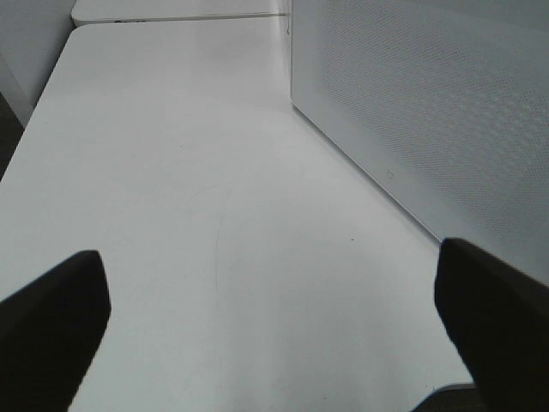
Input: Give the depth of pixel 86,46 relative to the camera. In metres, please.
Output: 0.654 m.
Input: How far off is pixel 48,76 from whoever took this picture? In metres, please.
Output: 0.625 m.
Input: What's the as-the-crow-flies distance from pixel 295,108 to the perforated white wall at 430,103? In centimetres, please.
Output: 23.4 cm.
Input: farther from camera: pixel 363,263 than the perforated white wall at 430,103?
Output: Yep.
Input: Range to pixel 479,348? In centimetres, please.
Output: 10.2 cm.
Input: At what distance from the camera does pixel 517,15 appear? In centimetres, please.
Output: 25.2 cm.
